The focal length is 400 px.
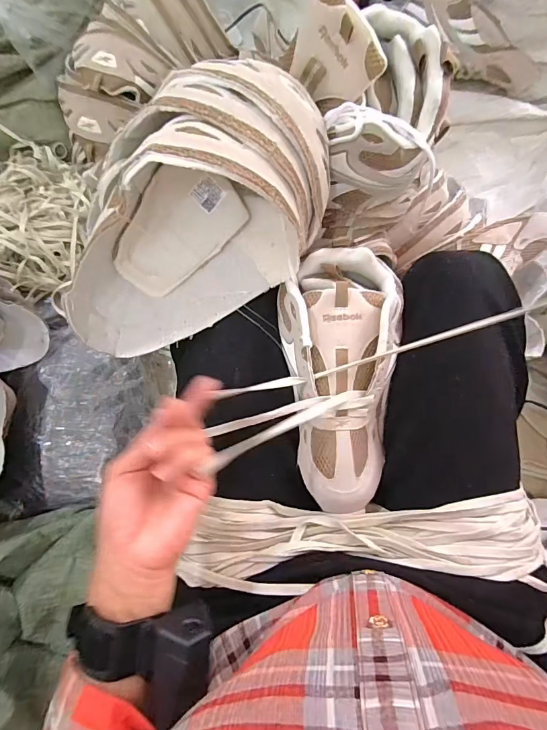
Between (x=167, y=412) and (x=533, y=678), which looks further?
(x=167, y=412)

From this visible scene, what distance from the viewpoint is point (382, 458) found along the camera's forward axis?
0.39 m

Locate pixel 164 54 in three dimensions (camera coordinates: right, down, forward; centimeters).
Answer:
(-18.9, -54.0, 69.5)

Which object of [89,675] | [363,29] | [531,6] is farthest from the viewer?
[531,6]

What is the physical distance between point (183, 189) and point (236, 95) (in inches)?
3.43

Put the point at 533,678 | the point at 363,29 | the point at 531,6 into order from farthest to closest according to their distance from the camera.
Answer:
1. the point at 531,6
2. the point at 363,29
3. the point at 533,678

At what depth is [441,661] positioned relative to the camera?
190 millimetres

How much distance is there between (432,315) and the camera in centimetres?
36.7

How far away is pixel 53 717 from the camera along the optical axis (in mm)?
247

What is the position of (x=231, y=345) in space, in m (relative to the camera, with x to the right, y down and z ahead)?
(-0.039, -0.018, 0.375)

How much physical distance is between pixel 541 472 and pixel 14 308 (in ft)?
3.05

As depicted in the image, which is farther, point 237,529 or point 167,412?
point 237,529

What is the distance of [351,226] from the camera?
1.466ft

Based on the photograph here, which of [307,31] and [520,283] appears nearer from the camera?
[307,31]

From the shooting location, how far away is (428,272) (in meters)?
0.37

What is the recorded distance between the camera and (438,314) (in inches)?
14.36

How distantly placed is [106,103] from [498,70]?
694 millimetres

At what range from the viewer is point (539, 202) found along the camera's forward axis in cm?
69.7

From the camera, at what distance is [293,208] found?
32.8 centimetres

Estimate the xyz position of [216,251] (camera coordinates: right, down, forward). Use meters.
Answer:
(-0.054, -0.108, 0.378)

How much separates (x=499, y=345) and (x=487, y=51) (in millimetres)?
636

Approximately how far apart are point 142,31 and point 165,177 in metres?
0.56

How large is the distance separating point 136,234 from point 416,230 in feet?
1.20
